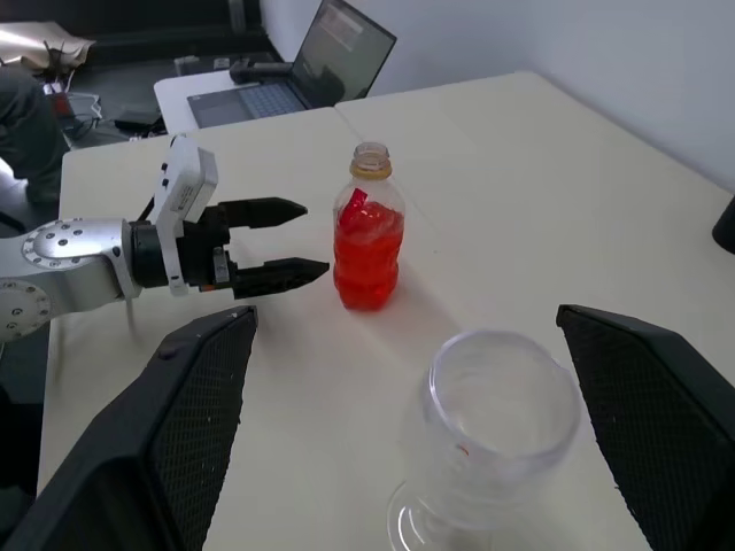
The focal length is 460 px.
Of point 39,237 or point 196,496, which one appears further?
point 39,237

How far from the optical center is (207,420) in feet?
0.25

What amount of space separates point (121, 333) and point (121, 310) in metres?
0.03

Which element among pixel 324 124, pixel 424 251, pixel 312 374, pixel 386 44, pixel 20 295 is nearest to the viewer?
pixel 20 295

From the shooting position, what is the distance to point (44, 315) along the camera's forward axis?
0.31 metres

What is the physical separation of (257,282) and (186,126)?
2.433 ft

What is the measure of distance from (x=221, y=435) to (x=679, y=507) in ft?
0.24

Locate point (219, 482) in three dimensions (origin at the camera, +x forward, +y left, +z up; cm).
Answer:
(8.0, 2.5, -3.7)

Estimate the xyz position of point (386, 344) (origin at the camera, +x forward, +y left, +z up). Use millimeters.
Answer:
(395, -25, -60)

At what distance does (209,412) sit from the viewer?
76 millimetres

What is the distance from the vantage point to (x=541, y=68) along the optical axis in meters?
0.80

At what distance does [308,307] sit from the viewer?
0.42 meters

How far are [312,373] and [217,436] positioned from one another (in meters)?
0.30

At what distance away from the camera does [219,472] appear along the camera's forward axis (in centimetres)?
8.0

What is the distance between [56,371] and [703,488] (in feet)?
1.38

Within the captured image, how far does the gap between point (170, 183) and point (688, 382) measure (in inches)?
11.91

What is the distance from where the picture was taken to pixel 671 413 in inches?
2.66

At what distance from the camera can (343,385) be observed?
36.6cm

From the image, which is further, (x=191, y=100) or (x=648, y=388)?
(x=191, y=100)

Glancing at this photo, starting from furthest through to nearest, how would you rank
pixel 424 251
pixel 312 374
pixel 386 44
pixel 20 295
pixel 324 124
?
pixel 386 44
pixel 324 124
pixel 424 251
pixel 312 374
pixel 20 295

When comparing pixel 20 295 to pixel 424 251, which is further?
pixel 424 251

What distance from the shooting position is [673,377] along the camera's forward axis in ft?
0.22

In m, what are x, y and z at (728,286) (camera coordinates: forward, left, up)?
(0.456, -0.379, -0.010)
